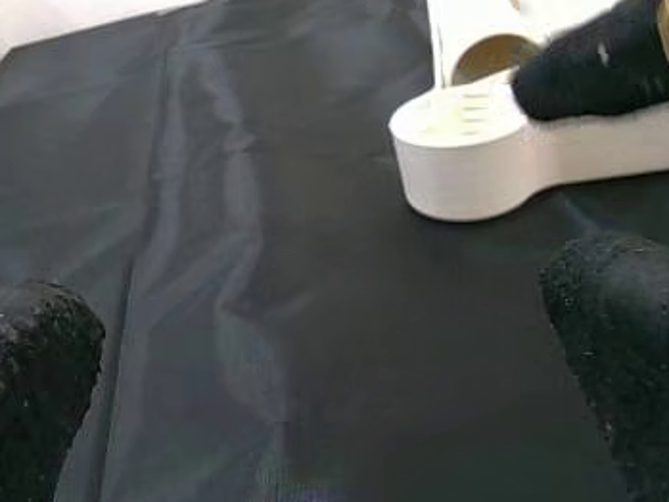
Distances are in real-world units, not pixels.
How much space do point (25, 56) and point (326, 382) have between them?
1.868 ft

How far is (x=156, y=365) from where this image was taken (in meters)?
0.256

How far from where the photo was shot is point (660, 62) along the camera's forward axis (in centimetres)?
17.8

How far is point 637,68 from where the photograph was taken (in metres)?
0.184

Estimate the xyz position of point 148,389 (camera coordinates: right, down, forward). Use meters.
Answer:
(-0.059, 0.044, 0.246)

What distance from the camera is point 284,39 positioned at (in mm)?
561

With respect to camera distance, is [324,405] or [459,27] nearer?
[324,405]

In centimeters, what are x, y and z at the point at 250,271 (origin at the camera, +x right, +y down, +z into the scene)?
(-3.2, 0.8, 29.4)

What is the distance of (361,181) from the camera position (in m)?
0.341

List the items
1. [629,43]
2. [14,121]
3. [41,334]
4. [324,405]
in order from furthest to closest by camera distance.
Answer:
[14,121]
[324,405]
[629,43]
[41,334]

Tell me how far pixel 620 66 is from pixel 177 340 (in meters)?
0.162

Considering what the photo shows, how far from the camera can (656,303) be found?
0.082 metres

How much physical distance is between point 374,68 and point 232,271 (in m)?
0.219

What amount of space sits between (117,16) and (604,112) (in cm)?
63.3

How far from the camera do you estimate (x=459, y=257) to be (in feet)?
0.898

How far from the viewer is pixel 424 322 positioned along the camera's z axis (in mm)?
250

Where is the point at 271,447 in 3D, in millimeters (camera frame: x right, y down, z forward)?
(-18, 54, 216)

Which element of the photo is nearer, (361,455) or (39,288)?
(39,288)

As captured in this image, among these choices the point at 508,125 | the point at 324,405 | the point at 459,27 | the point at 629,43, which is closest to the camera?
the point at 629,43

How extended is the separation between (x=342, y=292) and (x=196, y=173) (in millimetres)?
144

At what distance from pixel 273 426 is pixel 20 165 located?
299 mm

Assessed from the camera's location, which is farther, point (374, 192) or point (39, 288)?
point (374, 192)

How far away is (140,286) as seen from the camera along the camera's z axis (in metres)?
0.300
